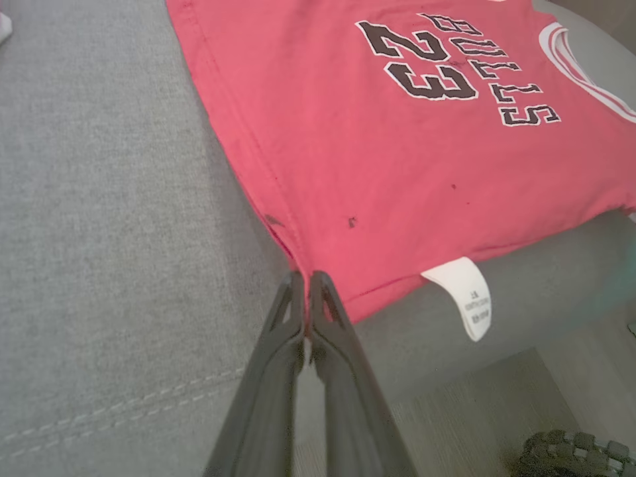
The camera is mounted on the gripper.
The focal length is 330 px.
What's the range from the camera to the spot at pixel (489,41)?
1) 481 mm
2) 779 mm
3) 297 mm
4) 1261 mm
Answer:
3) 297 mm
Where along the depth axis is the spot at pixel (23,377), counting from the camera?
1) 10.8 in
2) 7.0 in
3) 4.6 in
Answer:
3) 4.6 in
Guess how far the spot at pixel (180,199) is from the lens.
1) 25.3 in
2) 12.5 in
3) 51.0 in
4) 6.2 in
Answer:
4) 6.2 in
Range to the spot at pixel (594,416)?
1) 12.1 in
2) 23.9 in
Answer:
2) 23.9 in
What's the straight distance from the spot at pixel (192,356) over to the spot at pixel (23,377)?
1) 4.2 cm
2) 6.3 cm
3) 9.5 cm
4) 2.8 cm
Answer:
2) 6.3 cm
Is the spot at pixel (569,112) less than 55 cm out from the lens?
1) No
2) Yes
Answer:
2) Yes
